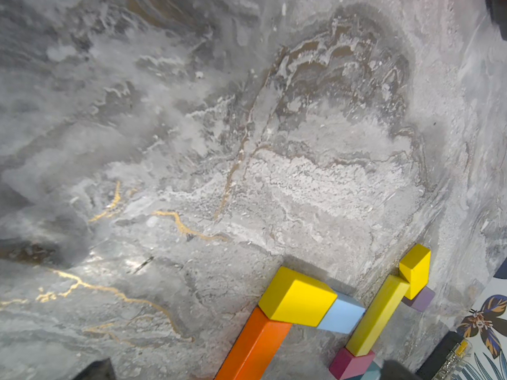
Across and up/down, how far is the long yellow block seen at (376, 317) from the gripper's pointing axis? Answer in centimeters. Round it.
right: 13 and down: 13
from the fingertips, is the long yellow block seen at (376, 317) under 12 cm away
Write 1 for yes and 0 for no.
0
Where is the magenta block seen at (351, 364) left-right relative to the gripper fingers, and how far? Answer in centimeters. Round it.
right: 11
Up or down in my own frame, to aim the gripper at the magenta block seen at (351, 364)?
down
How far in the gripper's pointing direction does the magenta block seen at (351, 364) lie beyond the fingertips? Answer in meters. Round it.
0.14
